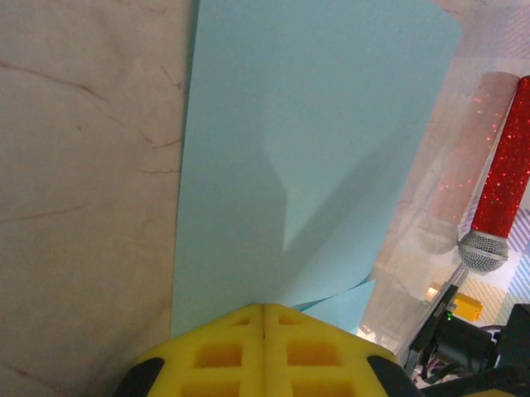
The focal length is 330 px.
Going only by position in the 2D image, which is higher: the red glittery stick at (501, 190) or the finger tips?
The red glittery stick at (501, 190)
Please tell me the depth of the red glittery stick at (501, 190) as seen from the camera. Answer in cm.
37.6 cm
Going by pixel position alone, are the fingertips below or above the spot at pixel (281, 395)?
Above
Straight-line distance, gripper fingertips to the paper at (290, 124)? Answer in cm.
5.6 cm
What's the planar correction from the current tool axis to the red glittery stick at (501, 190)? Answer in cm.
Right 28.1 cm, then down 8.3 cm
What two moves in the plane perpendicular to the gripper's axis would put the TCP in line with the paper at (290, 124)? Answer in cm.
Right 0.6 cm, then up 5.4 cm
